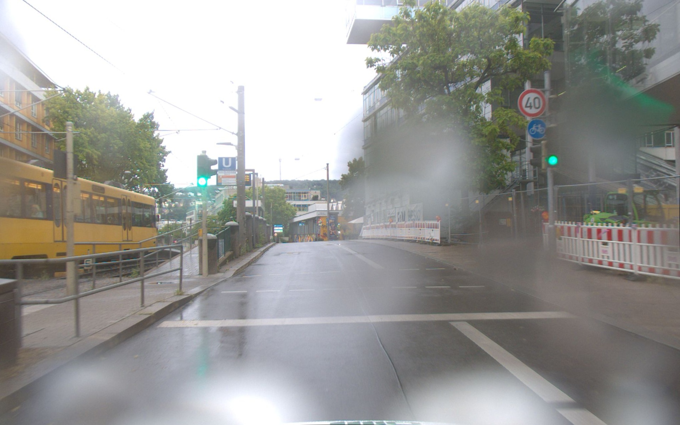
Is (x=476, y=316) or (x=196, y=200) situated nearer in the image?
(x=476, y=316)

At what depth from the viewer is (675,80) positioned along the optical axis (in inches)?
555

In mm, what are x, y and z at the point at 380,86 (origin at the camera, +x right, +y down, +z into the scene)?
(1706, -5706, 27958)

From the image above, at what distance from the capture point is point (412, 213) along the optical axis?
31.7 metres

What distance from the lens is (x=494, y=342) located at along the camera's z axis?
6809mm

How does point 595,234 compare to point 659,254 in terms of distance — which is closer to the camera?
point 659,254

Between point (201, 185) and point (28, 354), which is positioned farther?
point (201, 185)

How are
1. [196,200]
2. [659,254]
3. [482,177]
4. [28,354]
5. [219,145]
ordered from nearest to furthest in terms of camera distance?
[28,354], [659,254], [219,145], [482,177], [196,200]

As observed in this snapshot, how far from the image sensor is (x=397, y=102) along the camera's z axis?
28862 millimetres

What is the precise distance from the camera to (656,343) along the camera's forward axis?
6.63m

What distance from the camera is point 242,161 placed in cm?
2320

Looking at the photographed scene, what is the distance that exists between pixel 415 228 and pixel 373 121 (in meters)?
42.4

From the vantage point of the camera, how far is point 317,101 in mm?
41025

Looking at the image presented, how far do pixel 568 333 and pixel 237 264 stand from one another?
1243 cm

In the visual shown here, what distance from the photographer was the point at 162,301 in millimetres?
9517

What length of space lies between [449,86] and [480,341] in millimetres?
25959

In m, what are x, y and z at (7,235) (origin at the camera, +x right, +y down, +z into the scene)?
(-9.81, 0.73, 16.58)

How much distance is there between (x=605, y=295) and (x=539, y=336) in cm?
340

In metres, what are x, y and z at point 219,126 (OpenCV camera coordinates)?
(-5.18, -3.22, 23.40)

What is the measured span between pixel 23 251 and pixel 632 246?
662 inches

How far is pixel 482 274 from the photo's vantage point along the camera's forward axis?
1346 centimetres

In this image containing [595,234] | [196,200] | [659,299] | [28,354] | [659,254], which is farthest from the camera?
[196,200]

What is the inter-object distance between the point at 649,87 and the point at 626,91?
1.32m
